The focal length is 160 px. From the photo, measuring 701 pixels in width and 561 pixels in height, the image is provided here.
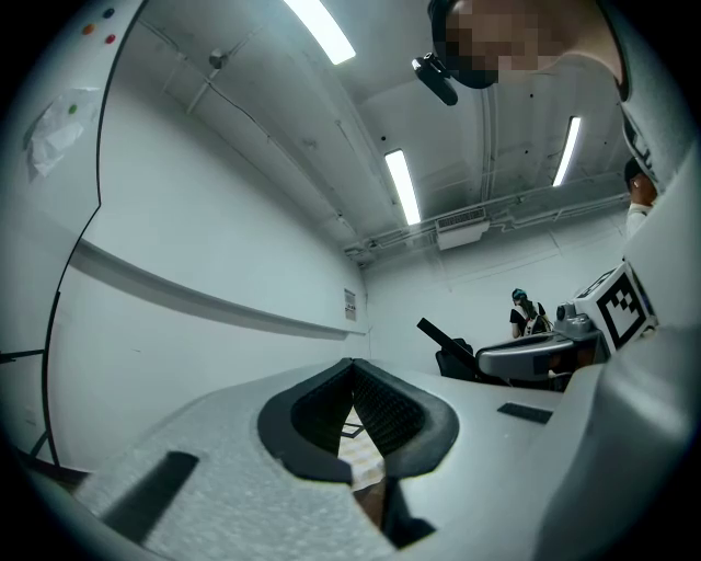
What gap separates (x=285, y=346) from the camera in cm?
159.6

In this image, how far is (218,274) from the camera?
1057mm

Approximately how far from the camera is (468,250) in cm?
277.9

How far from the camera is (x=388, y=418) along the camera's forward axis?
0.07 meters

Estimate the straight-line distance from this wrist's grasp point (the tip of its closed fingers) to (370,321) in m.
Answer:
3.21

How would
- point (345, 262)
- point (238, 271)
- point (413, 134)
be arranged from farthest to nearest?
point (345, 262)
point (413, 134)
point (238, 271)

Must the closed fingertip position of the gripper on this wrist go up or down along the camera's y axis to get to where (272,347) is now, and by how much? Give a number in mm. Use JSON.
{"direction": "down", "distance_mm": 619}

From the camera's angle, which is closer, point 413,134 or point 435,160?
point 413,134

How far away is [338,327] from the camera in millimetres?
2338

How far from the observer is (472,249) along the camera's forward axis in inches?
108.04

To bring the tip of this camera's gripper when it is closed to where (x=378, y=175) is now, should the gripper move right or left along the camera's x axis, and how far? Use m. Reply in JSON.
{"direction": "right", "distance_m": 0.345}

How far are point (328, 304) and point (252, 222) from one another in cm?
137.1

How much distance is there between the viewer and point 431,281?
2941 mm

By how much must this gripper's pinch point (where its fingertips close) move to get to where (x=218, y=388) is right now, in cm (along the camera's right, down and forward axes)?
(-100.5, 77.1, 79.7)

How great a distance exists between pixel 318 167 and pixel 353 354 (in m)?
2.82

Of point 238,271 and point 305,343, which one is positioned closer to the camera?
point 238,271

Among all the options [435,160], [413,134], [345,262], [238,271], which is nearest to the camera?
[238,271]

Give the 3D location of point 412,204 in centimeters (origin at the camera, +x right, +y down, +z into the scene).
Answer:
(75.6, -92.7, 187.4)

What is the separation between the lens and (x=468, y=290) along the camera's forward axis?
2.58 metres

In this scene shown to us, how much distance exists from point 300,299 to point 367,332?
1.76 meters

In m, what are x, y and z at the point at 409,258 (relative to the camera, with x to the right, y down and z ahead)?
(1.191, -0.435, 3.281)

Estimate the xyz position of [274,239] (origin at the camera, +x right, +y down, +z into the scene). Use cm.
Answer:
(-82.3, -42.6, 165.2)

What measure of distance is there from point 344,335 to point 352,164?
2.51m

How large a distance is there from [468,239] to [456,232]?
38.0 centimetres

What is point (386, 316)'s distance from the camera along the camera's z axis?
3.10 m

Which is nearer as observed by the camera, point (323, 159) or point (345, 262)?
point (323, 159)

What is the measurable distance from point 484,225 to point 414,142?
1736mm
